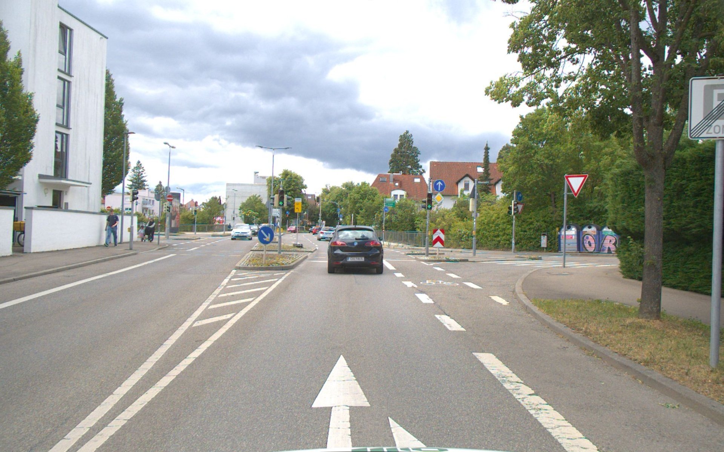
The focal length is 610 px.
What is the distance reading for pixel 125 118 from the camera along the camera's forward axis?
41.2 metres

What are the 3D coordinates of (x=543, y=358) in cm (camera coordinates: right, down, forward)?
(202, 150, 701)

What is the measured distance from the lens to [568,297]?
12.2 m

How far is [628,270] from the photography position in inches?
655

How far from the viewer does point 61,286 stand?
556 inches

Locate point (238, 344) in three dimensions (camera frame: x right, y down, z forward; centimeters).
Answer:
(-164, 146, 767)

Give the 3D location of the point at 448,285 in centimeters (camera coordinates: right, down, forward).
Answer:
(199, 151, 1516)

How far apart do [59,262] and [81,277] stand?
487 centimetres

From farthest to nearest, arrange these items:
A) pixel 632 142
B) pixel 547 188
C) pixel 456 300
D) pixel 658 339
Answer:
pixel 547 188 → pixel 456 300 → pixel 632 142 → pixel 658 339

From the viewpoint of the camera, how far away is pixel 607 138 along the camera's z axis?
34.3ft

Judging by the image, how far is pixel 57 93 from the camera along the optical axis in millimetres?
33357

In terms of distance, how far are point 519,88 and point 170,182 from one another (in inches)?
1974

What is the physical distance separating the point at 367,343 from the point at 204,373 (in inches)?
90.0

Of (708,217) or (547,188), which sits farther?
(547,188)

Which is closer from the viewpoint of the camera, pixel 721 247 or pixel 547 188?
pixel 721 247

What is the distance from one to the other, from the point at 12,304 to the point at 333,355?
23.9 ft

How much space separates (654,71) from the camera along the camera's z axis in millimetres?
7093

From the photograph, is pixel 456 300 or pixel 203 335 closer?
pixel 203 335

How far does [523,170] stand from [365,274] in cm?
2253

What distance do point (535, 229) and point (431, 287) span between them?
2589 centimetres

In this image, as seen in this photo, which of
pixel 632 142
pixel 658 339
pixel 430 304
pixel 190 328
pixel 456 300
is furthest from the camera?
pixel 456 300

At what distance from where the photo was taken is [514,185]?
1528 inches

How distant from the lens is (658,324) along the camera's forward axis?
821cm
